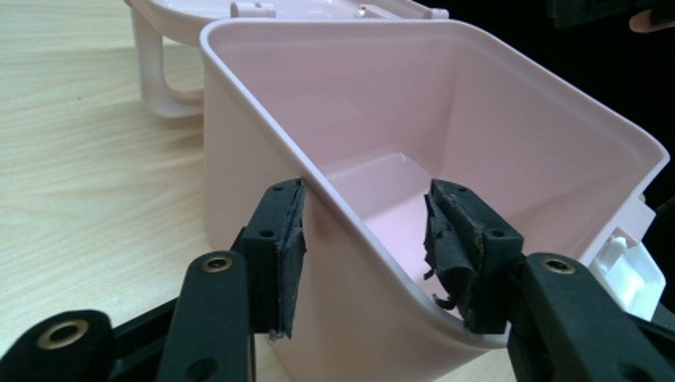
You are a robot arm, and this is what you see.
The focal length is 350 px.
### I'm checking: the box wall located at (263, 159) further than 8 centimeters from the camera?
yes

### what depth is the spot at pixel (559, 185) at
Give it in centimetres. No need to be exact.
around 24 centimeters

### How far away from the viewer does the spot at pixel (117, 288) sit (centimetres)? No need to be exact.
around 18 centimeters

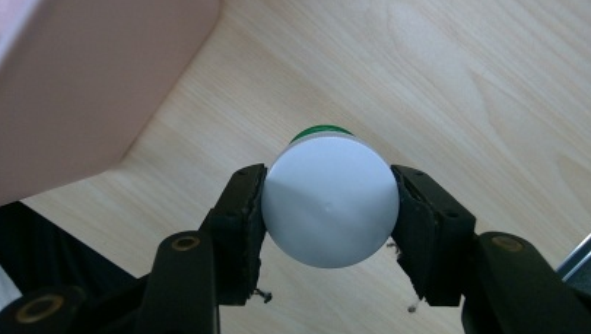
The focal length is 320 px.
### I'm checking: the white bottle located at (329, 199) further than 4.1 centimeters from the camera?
yes

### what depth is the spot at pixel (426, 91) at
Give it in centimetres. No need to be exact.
around 21 centimeters

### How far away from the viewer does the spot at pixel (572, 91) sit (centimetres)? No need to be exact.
around 21 centimeters

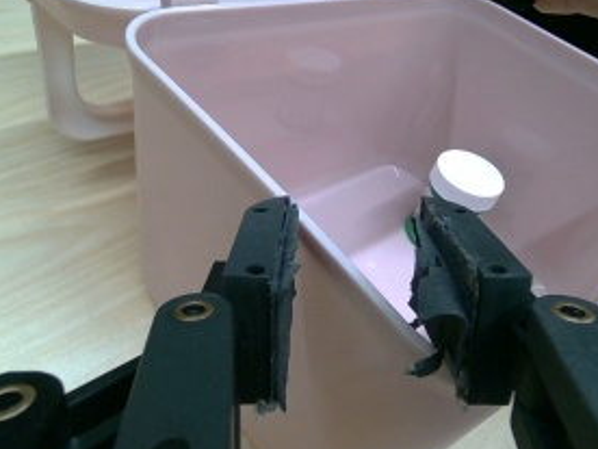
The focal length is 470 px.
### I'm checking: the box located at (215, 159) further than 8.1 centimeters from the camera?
yes

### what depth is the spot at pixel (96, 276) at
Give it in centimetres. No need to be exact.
around 23 centimeters

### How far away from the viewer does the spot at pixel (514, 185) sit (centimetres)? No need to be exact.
around 28 centimeters

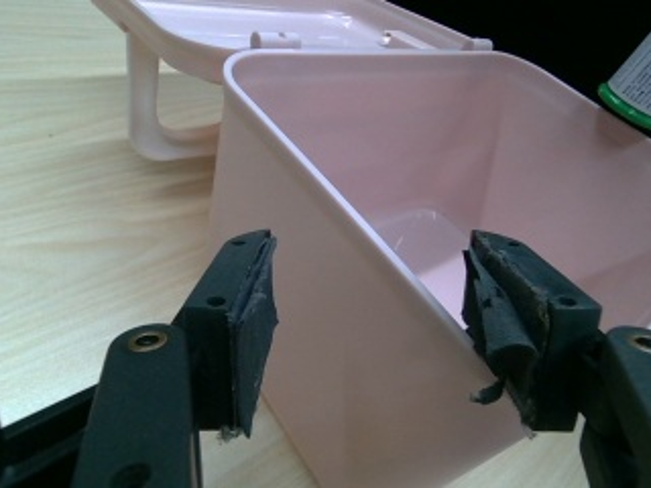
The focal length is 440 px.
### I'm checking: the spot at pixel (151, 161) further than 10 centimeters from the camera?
yes

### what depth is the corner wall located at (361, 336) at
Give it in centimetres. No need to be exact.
around 12 centimeters

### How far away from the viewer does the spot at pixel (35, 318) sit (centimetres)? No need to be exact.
around 20 centimeters

